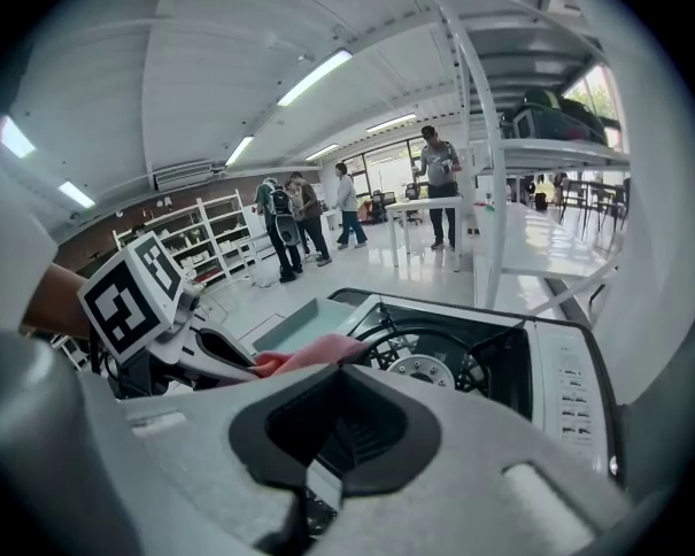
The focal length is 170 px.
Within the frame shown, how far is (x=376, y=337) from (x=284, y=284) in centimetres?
252.7

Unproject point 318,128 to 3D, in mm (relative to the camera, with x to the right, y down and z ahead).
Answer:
(-660, -3560, 3321)

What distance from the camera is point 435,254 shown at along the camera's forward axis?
230.9cm

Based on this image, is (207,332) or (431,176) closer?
(207,332)

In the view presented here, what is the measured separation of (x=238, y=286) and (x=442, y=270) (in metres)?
3.328

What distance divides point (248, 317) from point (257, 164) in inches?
188.11

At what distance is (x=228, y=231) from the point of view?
12.541ft

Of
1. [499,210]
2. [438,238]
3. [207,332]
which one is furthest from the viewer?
[438,238]

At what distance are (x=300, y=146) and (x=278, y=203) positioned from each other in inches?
131.07

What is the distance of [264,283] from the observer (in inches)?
105.54

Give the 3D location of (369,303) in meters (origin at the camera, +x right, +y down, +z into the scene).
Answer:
(0.037, 0.043, 0.287)

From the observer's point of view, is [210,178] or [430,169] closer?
[430,169]

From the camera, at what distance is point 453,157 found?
1.691 meters

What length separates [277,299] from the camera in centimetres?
213.6

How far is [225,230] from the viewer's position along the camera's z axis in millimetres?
3840

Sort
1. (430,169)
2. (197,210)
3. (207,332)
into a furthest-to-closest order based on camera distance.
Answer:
(197,210) > (430,169) > (207,332)

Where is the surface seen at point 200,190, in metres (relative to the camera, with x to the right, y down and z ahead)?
(-3.688, -2.223, 3.276)

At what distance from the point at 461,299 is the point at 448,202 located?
0.955m

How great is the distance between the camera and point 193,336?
13.1cm

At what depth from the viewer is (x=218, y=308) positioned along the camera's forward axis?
2247 millimetres

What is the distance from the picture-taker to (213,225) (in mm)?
3593

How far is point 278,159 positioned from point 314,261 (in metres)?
3.832

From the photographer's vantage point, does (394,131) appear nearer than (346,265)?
No
